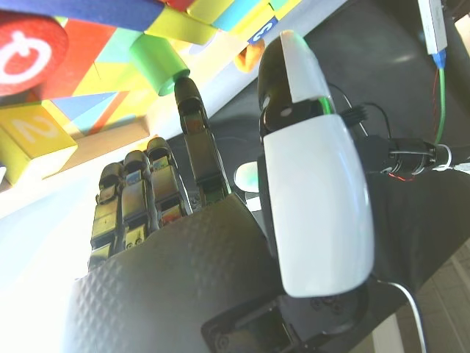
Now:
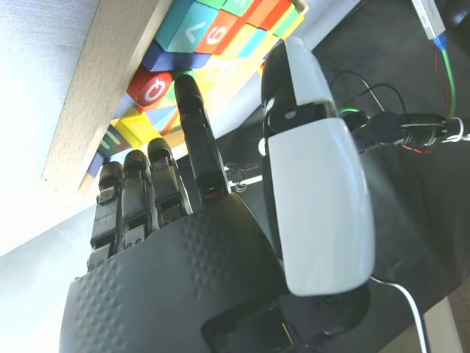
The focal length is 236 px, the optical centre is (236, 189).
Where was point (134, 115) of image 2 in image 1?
[27, 101]
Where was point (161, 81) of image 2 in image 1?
[40, 39]
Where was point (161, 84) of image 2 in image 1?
[40, 45]
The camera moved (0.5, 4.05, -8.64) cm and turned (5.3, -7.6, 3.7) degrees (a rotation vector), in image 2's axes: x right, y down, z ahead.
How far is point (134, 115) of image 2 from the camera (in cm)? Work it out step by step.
In image 1: (27, 101)
Lens distortion: too large to triangulate
Estimated depth ≈ 20.4 cm
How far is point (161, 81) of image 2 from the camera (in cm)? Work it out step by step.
In image 1: (40, 39)
Lens distortion: too large to triangulate
Estimated depth ≈ 15.0 cm
